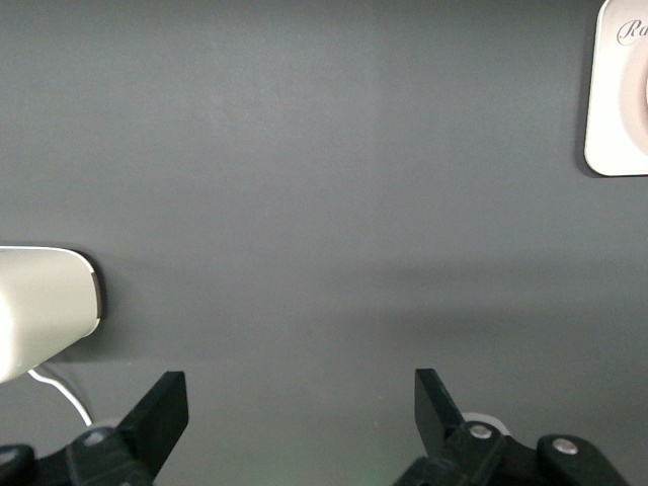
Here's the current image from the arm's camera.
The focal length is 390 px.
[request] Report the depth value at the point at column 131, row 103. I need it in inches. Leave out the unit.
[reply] 20.5
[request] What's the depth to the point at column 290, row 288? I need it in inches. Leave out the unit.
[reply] 22.2
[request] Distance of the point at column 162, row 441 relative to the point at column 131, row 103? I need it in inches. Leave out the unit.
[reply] 20.2
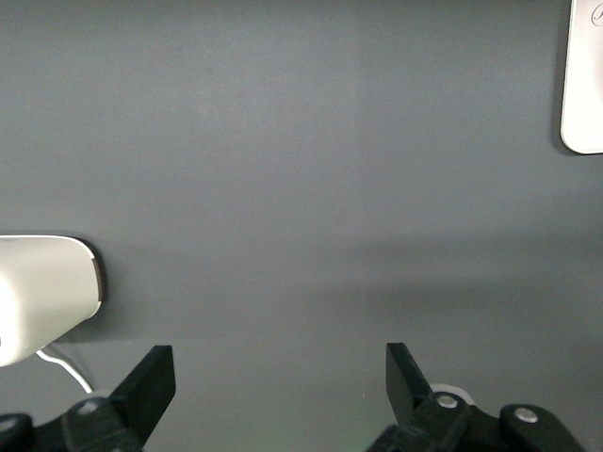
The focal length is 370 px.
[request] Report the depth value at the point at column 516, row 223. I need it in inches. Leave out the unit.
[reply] 20.3
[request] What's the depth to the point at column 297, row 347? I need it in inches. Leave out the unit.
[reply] 22.7
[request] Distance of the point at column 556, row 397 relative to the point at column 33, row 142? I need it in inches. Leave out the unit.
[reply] 34.9
